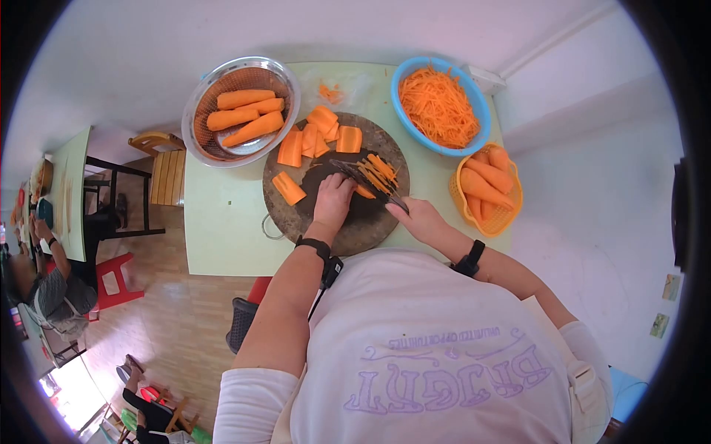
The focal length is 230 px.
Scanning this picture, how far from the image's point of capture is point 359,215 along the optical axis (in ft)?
1.70

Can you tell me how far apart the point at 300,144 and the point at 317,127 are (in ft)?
0.18

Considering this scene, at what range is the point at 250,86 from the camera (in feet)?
1.69

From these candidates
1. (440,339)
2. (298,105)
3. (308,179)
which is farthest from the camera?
(308,179)

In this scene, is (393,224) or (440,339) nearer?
(440,339)

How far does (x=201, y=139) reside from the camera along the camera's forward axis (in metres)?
0.46

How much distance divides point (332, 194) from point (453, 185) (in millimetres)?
316

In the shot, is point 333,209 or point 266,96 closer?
point 333,209

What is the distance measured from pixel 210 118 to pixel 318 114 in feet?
0.92

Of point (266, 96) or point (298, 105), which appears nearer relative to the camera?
point (298, 105)

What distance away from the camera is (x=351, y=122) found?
1.697 feet

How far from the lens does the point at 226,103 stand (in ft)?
1.58

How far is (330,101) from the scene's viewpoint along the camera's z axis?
528mm

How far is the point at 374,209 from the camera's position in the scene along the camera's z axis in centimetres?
52.0

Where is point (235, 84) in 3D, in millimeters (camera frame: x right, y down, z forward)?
(-292, -357, 493)

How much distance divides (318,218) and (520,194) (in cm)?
58.2

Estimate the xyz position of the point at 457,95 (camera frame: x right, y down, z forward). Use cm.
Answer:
(30.0, -31.2, 48.0)

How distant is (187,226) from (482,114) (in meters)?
0.85

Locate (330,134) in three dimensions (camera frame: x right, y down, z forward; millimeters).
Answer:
(-28, -184, 499)

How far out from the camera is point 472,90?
0.48 metres

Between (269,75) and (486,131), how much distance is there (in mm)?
589

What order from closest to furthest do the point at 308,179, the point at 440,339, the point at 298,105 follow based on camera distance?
the point at 440,339 → the point at 298,105 → the point at 308,179

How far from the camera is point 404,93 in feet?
1.64
